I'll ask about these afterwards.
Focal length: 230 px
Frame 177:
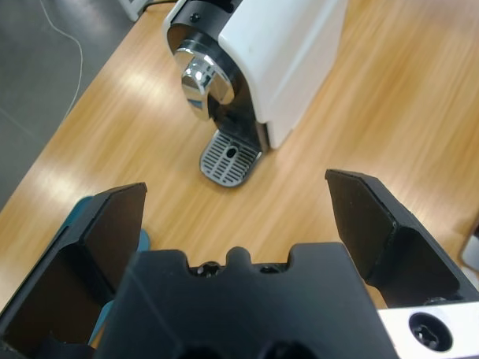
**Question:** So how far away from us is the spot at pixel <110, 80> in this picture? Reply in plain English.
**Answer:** The spot at pixel <110, 80> appears at a camera distance of 0.490m.

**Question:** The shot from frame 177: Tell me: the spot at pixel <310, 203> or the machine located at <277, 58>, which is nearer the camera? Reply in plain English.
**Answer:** Comparing how far the spot at pixel <310, 203> and the machine located at <277, 58> are from the camera, the nearer is the machine located at <277, 58>.

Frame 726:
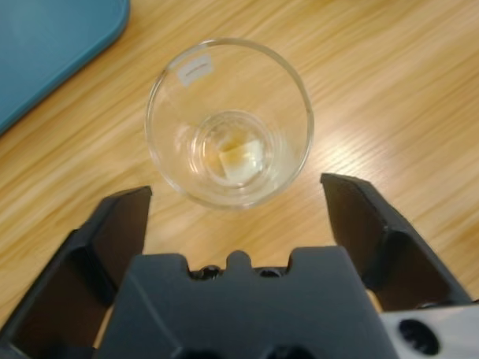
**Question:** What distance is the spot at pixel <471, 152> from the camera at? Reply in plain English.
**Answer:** The camera is separated from the spot at pixel <471, 152> by 0.181m.

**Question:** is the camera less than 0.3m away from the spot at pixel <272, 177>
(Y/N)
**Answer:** Y.

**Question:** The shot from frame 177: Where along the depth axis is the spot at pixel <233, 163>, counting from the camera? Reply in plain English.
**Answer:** From the lens, the spot at pixel <233, 163> is about 0.356m away.

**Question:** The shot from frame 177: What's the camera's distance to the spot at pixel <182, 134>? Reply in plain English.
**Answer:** The camera is separated from the spot at pixel <182, 134> by 0.419m.

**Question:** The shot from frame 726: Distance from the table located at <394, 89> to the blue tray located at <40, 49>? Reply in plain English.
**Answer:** Between the blue tray located at <40, 49> and the table located at <394, 89>, the distance is 0.273m.

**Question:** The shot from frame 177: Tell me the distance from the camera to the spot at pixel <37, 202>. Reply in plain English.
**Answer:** The distance from the camera to the spot at pixel <37, 202> is 0.440m.

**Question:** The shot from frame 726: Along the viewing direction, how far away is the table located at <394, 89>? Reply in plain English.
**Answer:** Measured from the camera, the table located at <394, 89> is 0.183m away.

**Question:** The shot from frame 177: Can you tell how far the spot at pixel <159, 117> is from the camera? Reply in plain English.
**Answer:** The camera sees the spot at pixel <159, 117> at a depth of 0.440m.

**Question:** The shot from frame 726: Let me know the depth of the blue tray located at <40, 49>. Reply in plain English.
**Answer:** The blue tray located at <40, 49> is at a depth of 0.184m.

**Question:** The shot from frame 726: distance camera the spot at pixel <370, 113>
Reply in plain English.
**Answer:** The spot at pixel <370, 113> is at a depth of 0.183m.

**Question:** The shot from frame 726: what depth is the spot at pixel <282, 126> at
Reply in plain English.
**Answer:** The z-distance from the camera to the spot at pixel <282, 126> is 0.184m.

